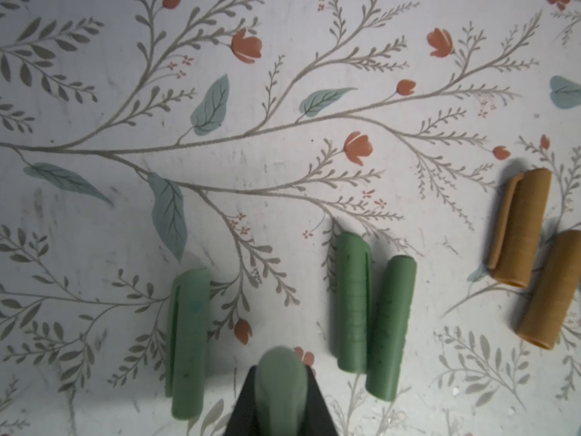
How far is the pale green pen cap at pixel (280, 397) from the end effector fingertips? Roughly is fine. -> 2 centimeters
